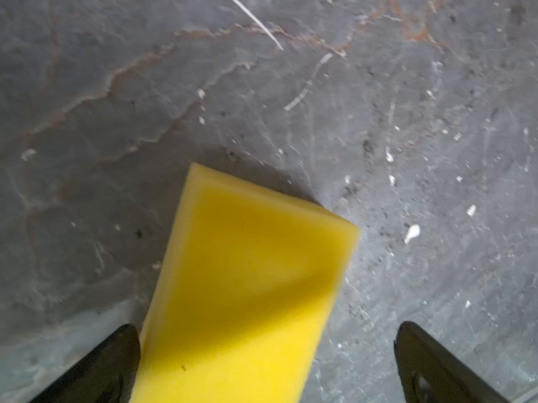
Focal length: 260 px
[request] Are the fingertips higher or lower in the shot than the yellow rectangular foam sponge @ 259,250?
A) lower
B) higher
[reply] A) lower
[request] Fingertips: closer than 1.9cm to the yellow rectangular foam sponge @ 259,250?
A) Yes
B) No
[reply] B) No
